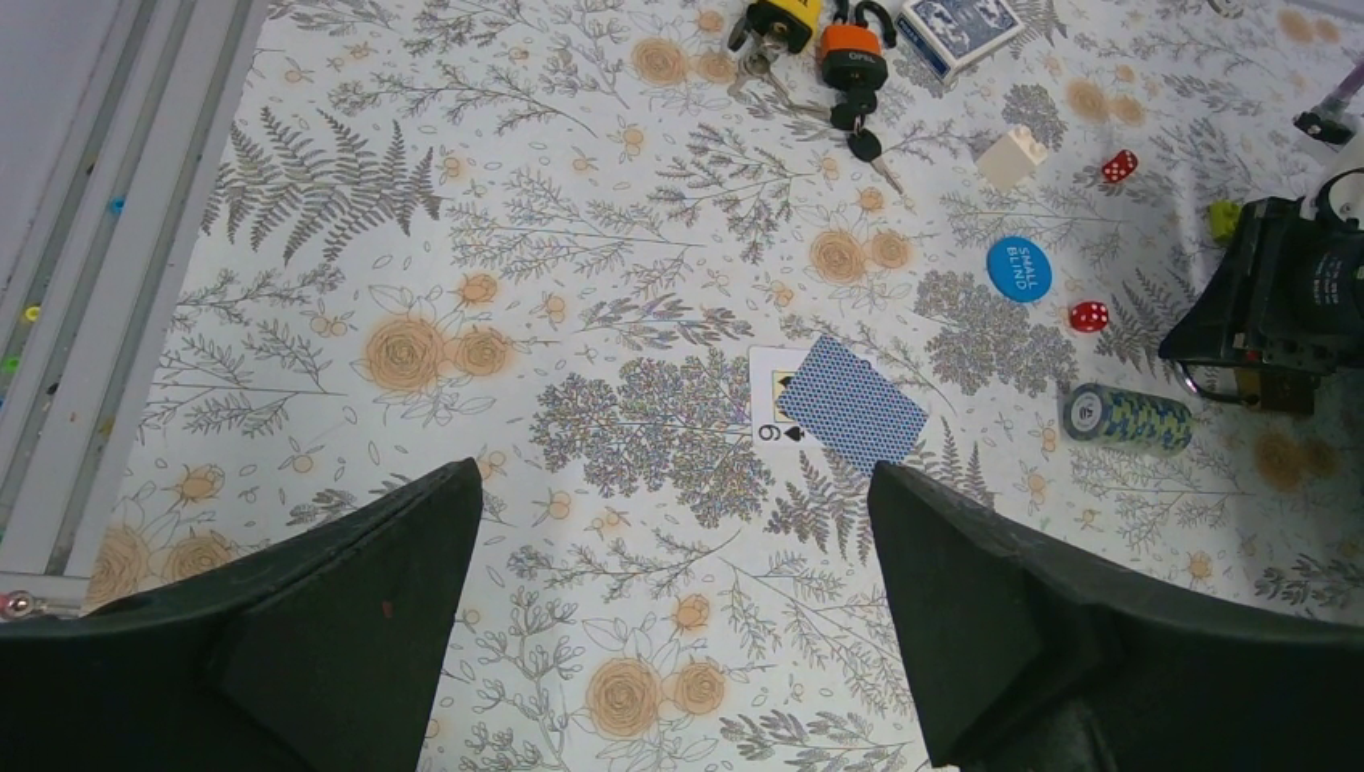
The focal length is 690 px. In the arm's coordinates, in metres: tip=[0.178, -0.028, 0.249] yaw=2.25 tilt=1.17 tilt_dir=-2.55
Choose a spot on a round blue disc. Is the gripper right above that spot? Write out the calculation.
Round blue disc: at (1015, 261)
Going straight down, the gripper lands at: (580, 552)
Gap right in the image ≈ 0.298 m
Gap up in the image ≈ 0.209 m
Image right, in the arm's axes = (cos(yaw), sin(yaw)) = (cos(2.25), sin(2.25)) = (-0.628, 0.778)
Image up, in the arm's axes = (-sin(yaw), cos(yaw)) = (-0.778, -0.628)
Move = gap right × image right + gap up × image up = 0.298 × (-0.628, 0.778) + 0.209 × (-0.778, -0.628) = (-0.350, 0.101) m
Target = tip + move = (0.178, -0.028) + (-0.350, 0.101) = (-0.172, 0.073) m
Length of the move = √((-0.350)² + 0.101²) = 0.364 m
Lined up (within 0.02 m)? 0.364 ≥ 0.02, so no
